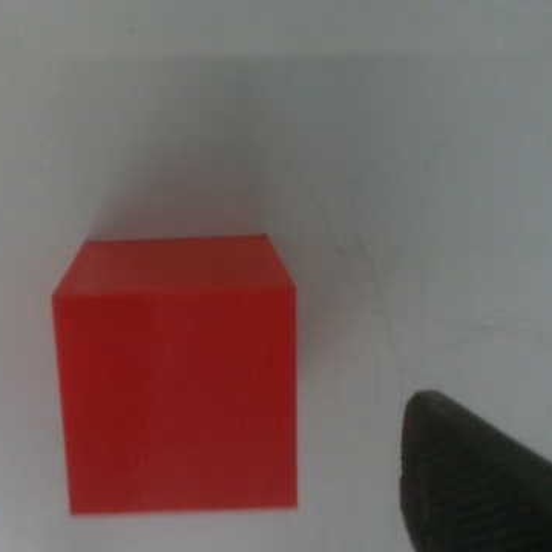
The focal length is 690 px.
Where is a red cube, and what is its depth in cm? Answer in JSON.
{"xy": [175, 376], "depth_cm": 14.4}
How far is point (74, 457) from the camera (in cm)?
14.8
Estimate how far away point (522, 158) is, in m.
0.178
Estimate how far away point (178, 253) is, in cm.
16.9
